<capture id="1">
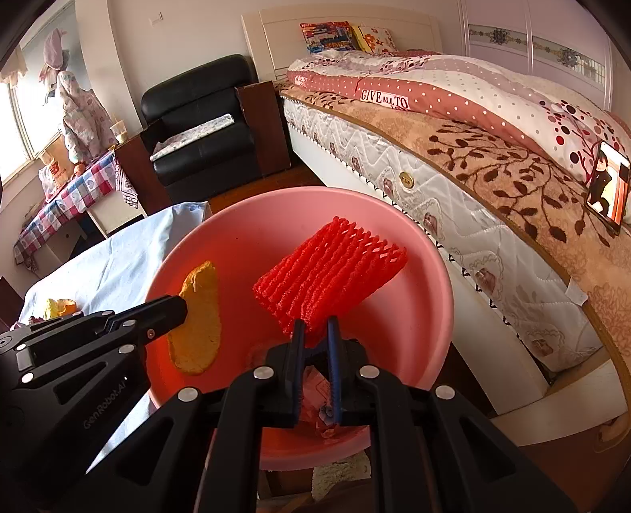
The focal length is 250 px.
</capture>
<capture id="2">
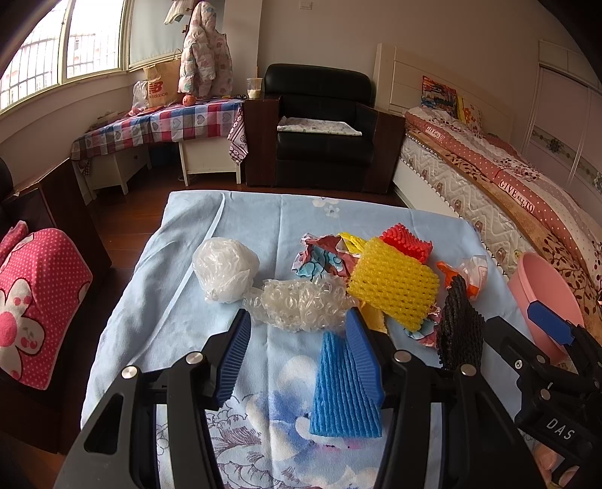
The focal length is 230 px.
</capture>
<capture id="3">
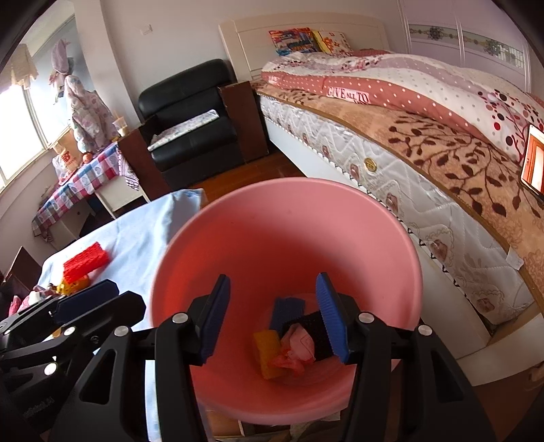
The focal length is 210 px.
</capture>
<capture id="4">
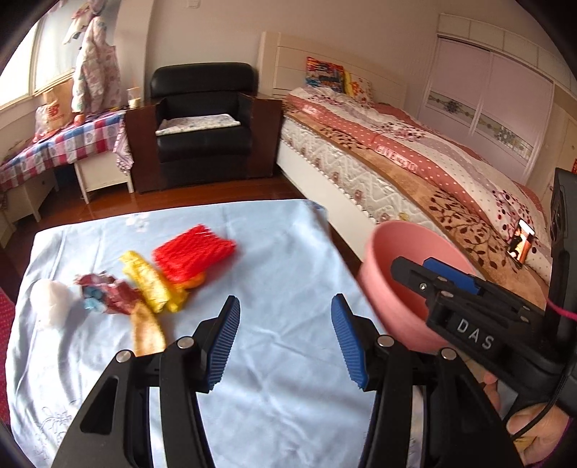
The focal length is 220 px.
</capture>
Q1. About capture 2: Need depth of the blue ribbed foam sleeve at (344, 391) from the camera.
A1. About 0.148 m

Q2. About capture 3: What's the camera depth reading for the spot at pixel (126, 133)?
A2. About 1.024 m

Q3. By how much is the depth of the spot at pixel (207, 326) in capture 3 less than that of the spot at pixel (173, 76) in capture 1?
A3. 1.146 m

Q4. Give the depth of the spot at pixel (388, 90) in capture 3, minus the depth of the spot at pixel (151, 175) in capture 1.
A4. -0.721 m

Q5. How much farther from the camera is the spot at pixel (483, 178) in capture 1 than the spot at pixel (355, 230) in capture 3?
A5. 0.067 m

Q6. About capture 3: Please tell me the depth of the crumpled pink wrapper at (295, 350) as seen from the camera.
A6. About 0.251 m

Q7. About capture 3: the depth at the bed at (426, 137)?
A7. About 0.284 m

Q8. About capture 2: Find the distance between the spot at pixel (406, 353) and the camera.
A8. About 0.075 m

